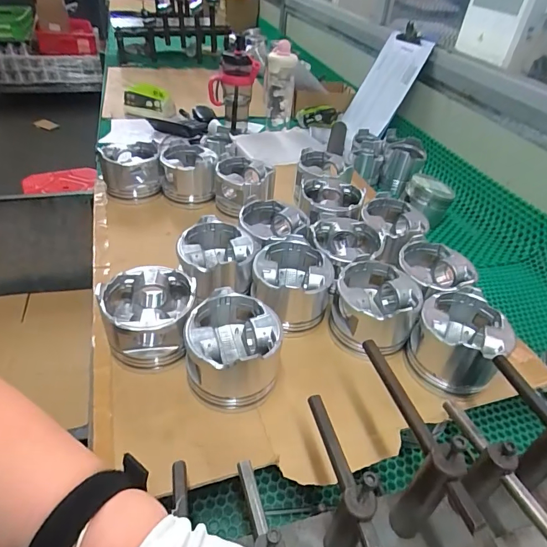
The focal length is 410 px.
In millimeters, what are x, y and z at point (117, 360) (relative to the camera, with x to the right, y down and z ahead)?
(-179, 99, 468)

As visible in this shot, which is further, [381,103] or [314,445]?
[381,103]

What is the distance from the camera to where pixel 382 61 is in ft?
4.379

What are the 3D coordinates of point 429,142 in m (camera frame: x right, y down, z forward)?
(0.434, -0.365, 1.134)

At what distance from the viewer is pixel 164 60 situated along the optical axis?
212.4 cm

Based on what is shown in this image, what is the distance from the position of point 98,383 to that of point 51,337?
819 mm

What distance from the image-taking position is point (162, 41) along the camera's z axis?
6.544 feet

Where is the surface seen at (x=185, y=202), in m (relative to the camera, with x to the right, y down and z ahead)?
(-0.159, -0.128, 0.742)

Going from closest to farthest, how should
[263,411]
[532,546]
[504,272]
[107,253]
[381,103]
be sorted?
[532,546], [263,411], [107,253], [504,272], [381,103]

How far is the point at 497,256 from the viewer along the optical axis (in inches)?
35.78

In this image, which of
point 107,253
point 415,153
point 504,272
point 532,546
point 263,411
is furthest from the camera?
point 415,153

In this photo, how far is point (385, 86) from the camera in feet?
4.261

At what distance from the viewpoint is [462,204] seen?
1.041 m

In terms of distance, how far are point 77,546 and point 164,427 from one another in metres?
0.197

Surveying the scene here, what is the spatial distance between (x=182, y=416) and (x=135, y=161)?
0.477 meters

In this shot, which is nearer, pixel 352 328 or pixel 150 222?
pixel 352 328

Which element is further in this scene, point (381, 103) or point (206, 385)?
point (381, 103)

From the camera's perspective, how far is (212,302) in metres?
0.460

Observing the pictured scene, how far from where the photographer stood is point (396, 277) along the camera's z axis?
20.83 inches

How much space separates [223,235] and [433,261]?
30.8 cm

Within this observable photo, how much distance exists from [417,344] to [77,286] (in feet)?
3.869

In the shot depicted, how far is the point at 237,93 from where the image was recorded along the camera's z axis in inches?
48.85

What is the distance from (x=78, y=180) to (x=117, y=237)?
51.65 inches
